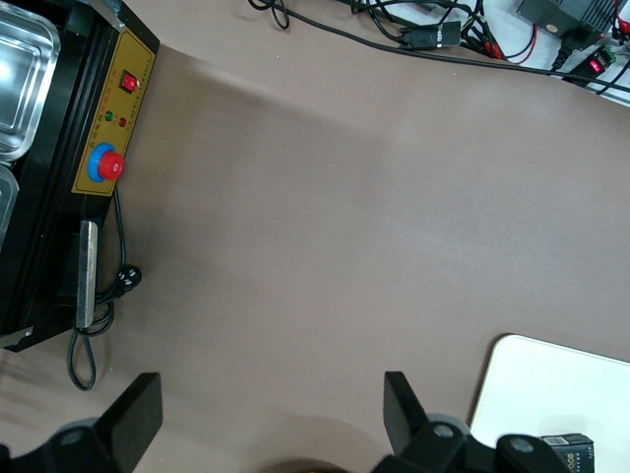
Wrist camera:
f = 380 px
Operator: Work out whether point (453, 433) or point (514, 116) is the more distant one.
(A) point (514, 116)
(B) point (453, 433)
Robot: A
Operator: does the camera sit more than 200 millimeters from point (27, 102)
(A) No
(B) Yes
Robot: B
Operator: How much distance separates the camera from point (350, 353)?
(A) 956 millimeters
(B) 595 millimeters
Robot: B
